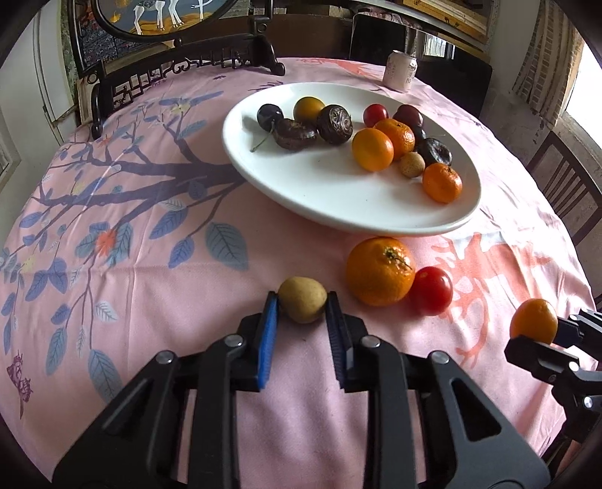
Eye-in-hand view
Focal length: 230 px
### How far are the point at [241, 132] and the small tan round fruit seen at [301, 299] from each other in metres? Number only.
0.159

### Depth estimate for the point at [336, 72], please. Report lengths in metres. Number only.
0.419

### Point to the can.
[400, 70]

### Find the white plate. Give the pixel, then the depth in metres.
[338, 203], 0.170 m

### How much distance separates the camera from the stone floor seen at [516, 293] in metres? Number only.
No stone floor in this image.

